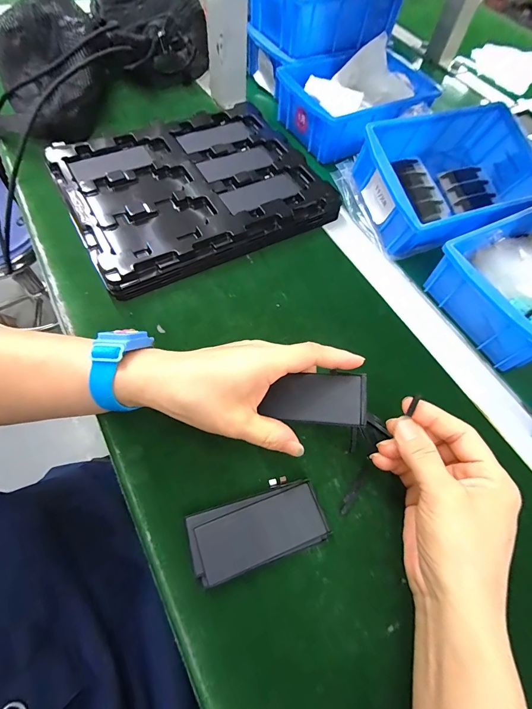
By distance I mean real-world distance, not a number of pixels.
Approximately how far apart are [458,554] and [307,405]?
0.124 metres

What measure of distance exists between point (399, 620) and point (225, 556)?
0.128m

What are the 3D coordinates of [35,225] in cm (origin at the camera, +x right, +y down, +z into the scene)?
(-25.0, -13.9, 36.1)

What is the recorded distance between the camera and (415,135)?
0.397 metres

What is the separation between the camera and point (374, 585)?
9.43 inches

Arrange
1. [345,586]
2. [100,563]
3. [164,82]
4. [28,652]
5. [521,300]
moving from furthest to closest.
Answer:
[164,82], [521,300], [100,563], [345,586], [28,652]

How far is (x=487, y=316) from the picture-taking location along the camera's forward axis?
31.9 cm

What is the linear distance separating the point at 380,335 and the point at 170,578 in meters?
0.273

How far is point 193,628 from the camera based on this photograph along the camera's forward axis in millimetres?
218

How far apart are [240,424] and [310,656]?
156 millimetres

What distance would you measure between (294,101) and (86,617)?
593mm

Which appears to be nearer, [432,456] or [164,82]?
[432,456]

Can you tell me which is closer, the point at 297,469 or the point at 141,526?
the point at 141,526

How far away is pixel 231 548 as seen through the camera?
0.234 m

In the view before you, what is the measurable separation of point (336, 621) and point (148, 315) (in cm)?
29.4

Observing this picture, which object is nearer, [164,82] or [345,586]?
[345,586]

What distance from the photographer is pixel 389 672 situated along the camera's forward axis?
0.697ft

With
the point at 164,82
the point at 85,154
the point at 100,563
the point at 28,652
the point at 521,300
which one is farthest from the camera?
the point at 164,82

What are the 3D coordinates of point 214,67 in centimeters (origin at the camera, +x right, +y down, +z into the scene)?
(-7.4, -41.1, 47.7)

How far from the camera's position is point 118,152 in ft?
1.291

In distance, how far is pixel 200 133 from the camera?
42.7cm

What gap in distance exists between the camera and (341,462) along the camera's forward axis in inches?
10.91

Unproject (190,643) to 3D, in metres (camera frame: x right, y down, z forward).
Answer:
(-0.048, 0.186, 0.214)
